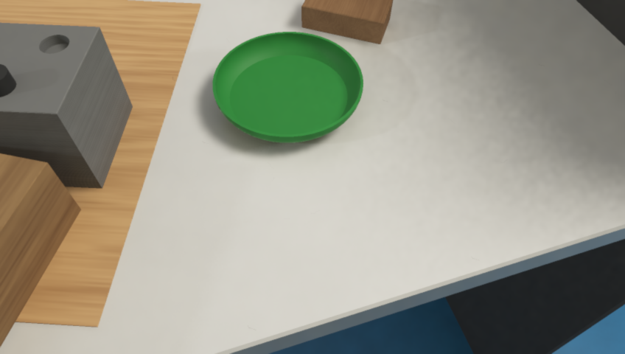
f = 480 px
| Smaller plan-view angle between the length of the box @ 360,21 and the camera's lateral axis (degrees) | 18 |
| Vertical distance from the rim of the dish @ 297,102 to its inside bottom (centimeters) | 1.6 |
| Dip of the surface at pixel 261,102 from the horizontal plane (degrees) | 0 |
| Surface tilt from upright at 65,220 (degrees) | 0 |
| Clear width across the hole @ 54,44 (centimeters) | 1.9 |
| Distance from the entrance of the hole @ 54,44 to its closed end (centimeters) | 0.8 |
